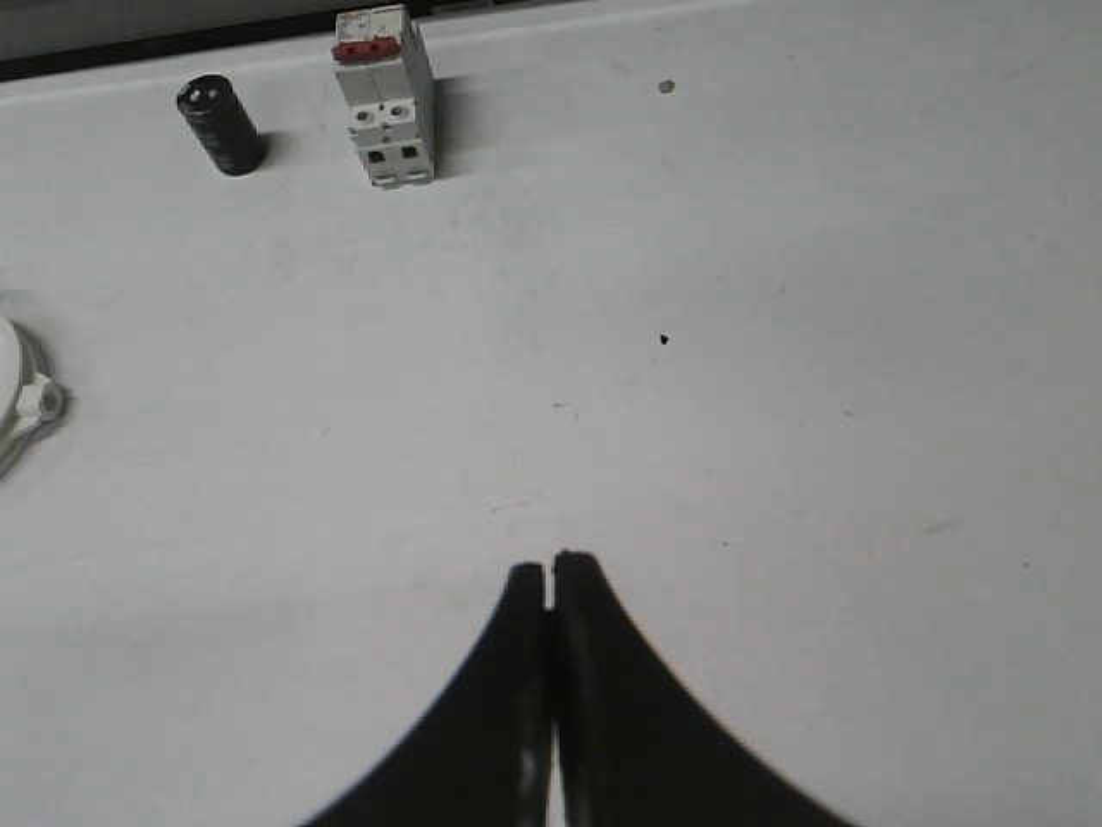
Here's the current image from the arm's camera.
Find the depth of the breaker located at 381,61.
The distance between the lens and the breaker located at 381,61 is 415 mm.
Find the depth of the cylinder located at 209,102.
The distance between the lens and the cylinder located at 209,102 is 446 mm.
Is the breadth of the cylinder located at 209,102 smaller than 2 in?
yep
